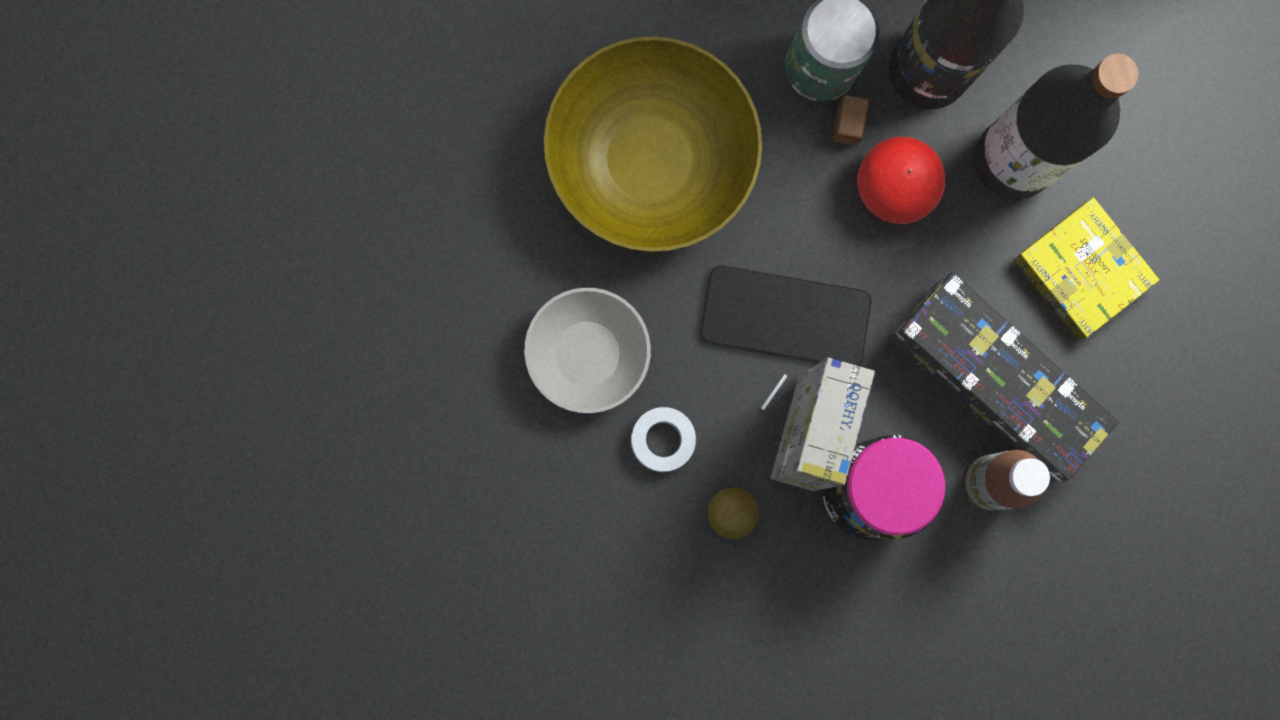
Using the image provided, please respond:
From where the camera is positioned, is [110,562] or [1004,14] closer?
[1004,14]

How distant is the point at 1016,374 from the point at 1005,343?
0.093 ft

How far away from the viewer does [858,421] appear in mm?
1436

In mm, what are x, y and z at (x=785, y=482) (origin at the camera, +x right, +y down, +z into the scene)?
(129, 109, 1595)

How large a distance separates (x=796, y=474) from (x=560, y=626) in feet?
0.880

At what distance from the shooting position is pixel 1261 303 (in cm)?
164.1

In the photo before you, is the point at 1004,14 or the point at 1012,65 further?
the point at 1012,65

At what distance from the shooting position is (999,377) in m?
1.553

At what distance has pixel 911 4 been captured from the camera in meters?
1.654

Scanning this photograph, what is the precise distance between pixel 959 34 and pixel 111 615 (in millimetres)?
872

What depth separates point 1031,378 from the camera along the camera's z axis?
5.099 ft

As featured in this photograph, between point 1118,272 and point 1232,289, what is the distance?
119 mm

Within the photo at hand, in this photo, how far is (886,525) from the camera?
147.4 centimetres

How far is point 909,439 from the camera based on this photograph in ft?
4.926

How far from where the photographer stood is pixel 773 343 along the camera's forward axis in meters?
1.607

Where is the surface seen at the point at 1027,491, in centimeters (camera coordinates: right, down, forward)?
(31.6, 10.7, 146.7)
